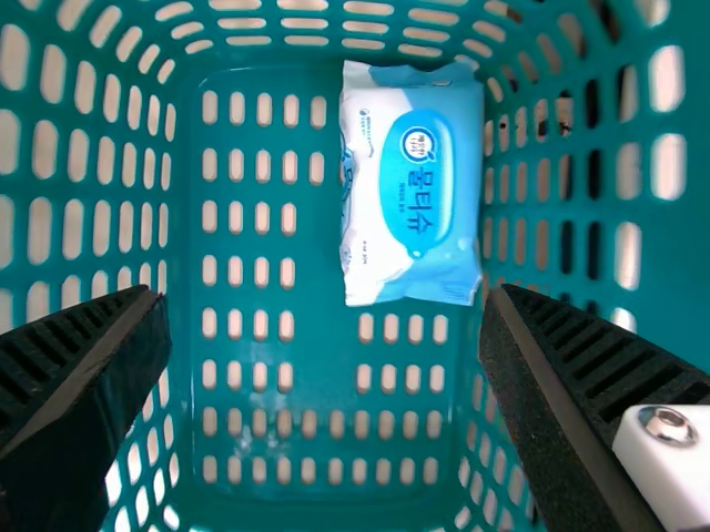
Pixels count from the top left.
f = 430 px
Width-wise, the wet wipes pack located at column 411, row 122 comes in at 8.0 centimetres.
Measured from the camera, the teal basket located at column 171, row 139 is 26.5 centimetres away.
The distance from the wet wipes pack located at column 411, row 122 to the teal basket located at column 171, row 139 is 14.6 centimetres.
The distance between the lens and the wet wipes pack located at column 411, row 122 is 24.4 centimetres.
